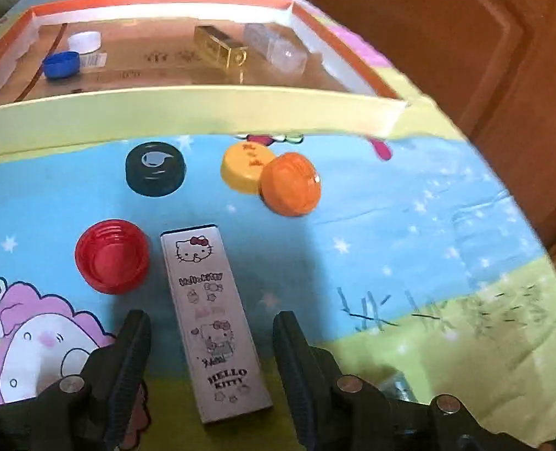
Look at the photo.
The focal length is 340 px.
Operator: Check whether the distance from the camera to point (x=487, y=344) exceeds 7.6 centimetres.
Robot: Yes.
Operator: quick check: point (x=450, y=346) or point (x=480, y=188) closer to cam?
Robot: Point (x=450, y=346).
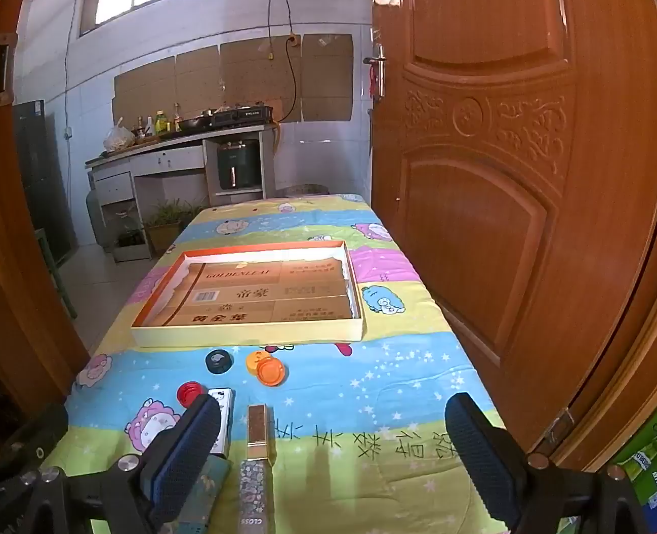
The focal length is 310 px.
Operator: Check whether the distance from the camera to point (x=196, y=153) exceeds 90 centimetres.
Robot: Yes.
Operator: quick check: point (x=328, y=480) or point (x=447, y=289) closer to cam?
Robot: Point (x=328, y=480).
